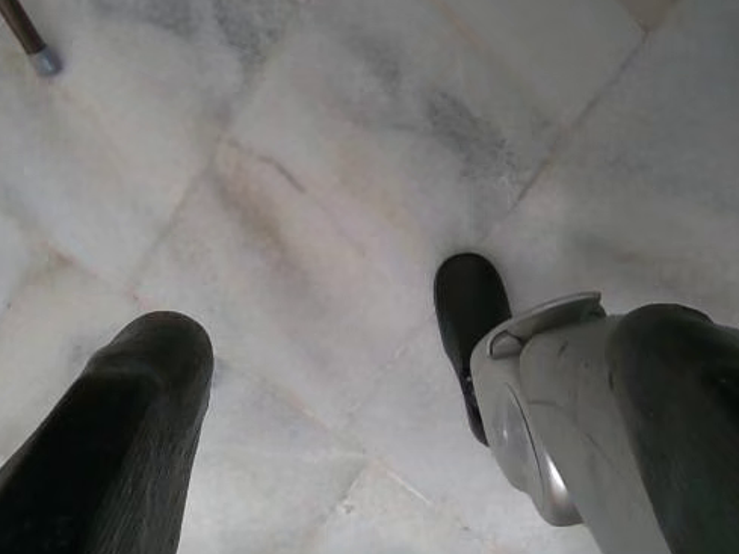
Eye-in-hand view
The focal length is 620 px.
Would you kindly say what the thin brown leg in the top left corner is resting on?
The brown leg is resting on the tiled floor.
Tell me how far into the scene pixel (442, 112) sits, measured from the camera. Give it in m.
0.565
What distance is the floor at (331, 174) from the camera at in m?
0.580
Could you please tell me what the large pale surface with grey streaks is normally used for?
Walking and standing on
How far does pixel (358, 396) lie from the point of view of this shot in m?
0.595
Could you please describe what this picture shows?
The picture looks down past two dark gripper fingers at a pale, marble-like tiled floor, with a rounded grey and black object on the right and the tip of a thin brown leg in the top left corner.
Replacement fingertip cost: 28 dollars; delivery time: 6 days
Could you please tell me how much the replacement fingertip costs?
The replacement fingertip costs 28 dollars.
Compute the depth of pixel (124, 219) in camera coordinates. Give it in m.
0.604
